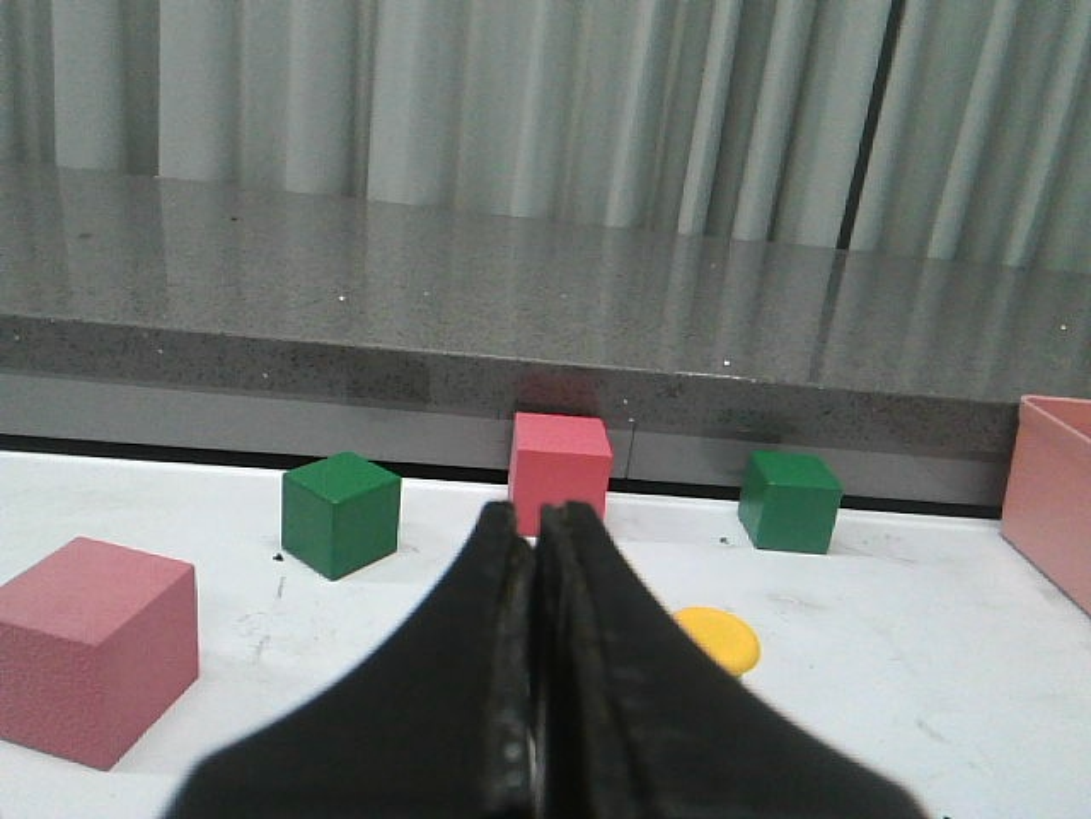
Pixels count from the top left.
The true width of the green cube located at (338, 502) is 6.4 cm.
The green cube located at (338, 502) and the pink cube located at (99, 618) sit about 14.2 cm from each other.
